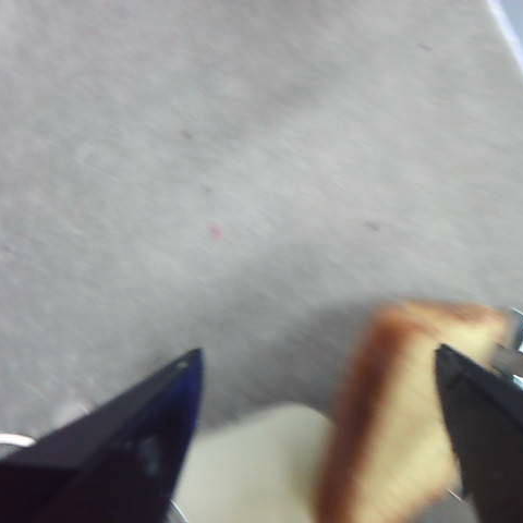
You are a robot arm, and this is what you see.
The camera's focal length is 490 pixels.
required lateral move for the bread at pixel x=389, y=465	Right
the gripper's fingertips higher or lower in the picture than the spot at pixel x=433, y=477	Higher
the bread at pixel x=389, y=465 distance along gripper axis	4.5 cm
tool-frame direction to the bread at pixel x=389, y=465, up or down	Down
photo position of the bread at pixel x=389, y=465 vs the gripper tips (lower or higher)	Lower
